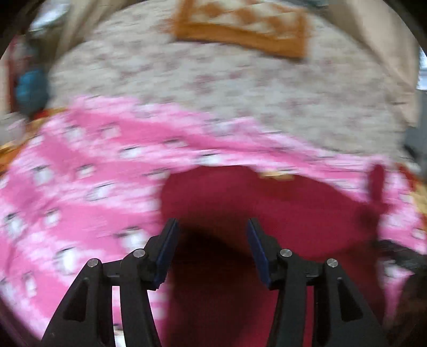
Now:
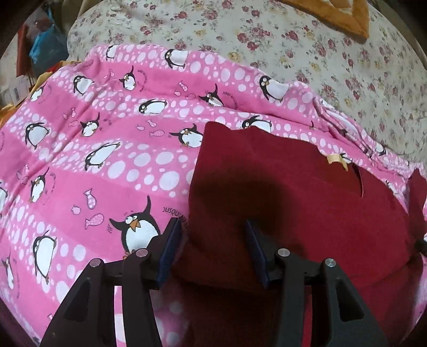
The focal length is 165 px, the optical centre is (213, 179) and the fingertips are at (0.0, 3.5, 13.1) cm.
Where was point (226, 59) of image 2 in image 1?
[182, 109]
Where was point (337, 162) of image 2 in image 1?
[270, 176]
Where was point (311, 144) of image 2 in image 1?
[247, 166]
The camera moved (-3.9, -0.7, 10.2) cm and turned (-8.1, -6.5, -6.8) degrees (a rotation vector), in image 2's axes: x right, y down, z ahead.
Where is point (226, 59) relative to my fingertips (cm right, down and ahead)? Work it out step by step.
Same point in image 1: (182, 109)
Lens distortion: too large to triangulate
Depth: about 23.5 cm
Right of the camera: about 2.2 cm
Down from the camera: about -21.2 cm
From the fingertips = (right, down, depth) - fingertips = (2.2, -21.2, 23.5) - (0.0, 3.5, 13.1) = (2.2, -24.7, 10.4) cm
Between the fingers? no
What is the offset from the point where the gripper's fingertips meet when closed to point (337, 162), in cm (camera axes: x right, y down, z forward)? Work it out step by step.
Same point in image 1: (270, 176)
Lens distortion: too large to triangulate
Depth: about 20.6 cm
Right of the camera: about 19.7 cm
Down from the camera: about -2.7 cm
From the fingertips = (right, down, depth) - fingertips = (19.7, -2.7, 20.6) - (0.0, 3.5, 13.1) = (19.7, -6.2, 7.5) cm
Between the fingers? no
